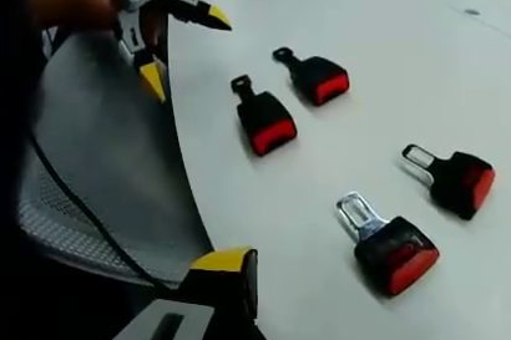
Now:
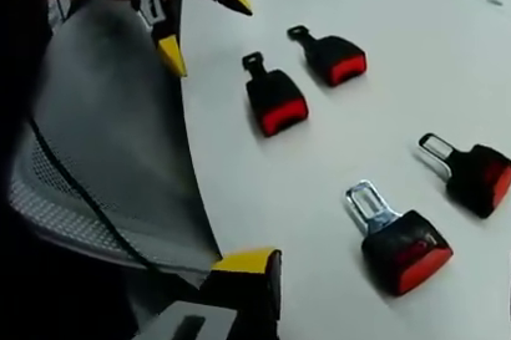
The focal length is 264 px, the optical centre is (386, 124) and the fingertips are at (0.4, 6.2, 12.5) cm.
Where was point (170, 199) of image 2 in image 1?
[173, 225]
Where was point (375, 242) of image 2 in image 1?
[366, 248]
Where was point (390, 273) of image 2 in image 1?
[382, 276]
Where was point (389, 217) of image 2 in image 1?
[378, 224]
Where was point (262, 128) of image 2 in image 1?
[254, 149]
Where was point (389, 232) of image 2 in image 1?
[378, 237]
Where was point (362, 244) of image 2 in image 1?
[354, 251]
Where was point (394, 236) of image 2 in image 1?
[383, 240]
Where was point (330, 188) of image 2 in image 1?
[322, 201]
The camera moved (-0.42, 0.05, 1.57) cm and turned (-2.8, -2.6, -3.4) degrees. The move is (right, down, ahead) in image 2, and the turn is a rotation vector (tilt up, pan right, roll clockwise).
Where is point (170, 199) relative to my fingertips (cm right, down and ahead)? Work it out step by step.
In image 1: (173, 225)
Lens distortion: too large to triangulate
Estimated depth ≈ 17.6 cm
Right of the camera ≈ -20.0 cm
Down from the camera ≈ 6.9 cm
Offset = (right, down, depth) - fingertips = (-20.0, 6.9, 17.6) - (0.4, 6.2, 12.5) = (-20.4, 0.7, 5.1) cm
Between the fingers? no
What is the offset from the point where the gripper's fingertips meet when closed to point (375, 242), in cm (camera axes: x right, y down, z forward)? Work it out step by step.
In image 1: (366, 248)
Lens distortion: too large to triangulate
Estimated depth ≈ 16.4 cm
Right of the camera ≈ -0.7 cm
Down from the camera ≈ 7.9 cm
Offset = (right, down, depth) - fingertips = (-0.7, 7.9, 16.4) - (0.4, 6.2, 12.5) = (-1.1, 1.7, 3.9) cm
Between the fingers? no
